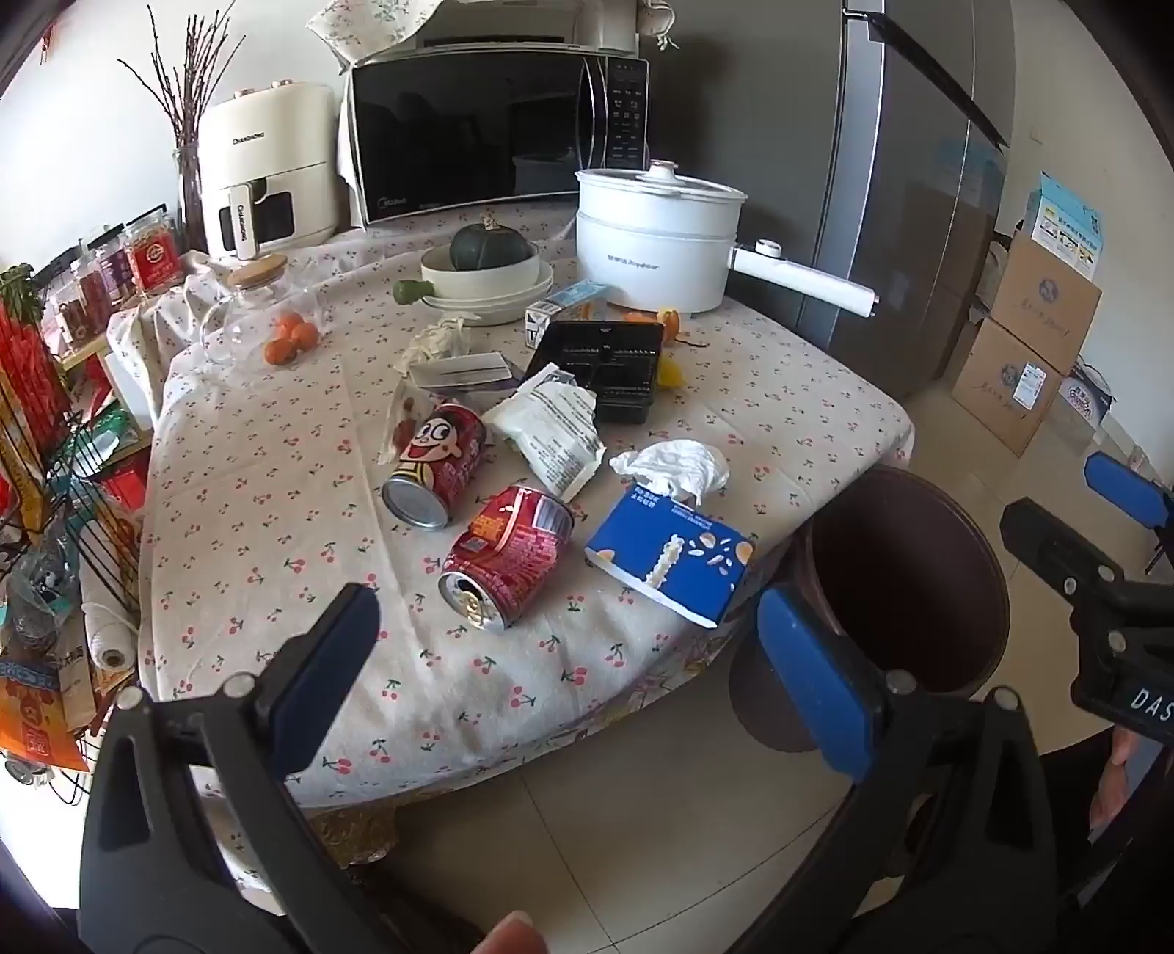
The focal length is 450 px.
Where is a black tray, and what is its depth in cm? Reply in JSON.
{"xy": [602, 364], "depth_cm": 38.8}
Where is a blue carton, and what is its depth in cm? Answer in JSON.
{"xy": [672, 555], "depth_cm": 25.9}
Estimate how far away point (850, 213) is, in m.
0.48
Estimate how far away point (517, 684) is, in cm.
23.6
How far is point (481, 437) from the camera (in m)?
0.33
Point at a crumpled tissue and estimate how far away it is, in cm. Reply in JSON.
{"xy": [672, 463], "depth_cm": 29.7}
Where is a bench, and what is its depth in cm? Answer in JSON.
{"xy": [243, 514], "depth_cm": 30.3}
